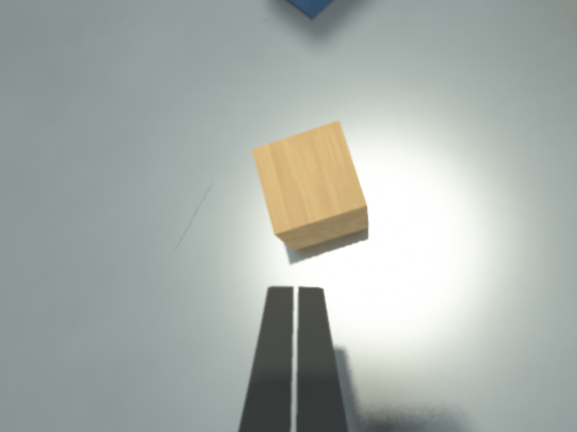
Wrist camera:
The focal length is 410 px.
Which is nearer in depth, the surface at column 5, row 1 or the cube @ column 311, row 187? cube @ column 311, row 187
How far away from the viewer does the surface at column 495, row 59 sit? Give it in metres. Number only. 0.201
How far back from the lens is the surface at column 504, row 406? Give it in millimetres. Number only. 164
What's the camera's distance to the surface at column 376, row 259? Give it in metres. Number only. 0.189
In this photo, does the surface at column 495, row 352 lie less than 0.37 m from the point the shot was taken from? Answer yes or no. Yes
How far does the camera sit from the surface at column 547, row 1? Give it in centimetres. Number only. 20.3
